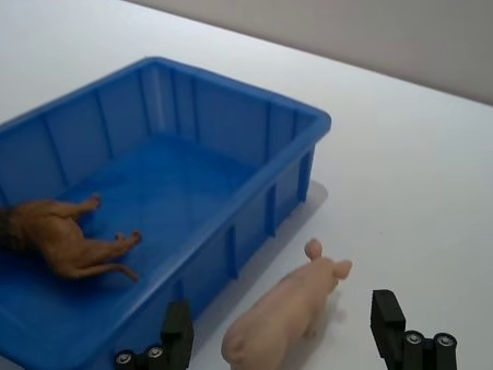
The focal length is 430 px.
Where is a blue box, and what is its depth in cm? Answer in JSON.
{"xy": [239, 88], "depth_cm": 34.3}
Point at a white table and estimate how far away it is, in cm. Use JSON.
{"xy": [490, 219], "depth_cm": 35.1}
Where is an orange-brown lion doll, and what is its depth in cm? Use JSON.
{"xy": [58, 235], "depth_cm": 26.1}
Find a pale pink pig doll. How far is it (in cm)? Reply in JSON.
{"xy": [277, 318], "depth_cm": 21.3}
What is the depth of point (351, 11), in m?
0.535
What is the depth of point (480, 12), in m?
0.464
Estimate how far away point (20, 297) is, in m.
0.264
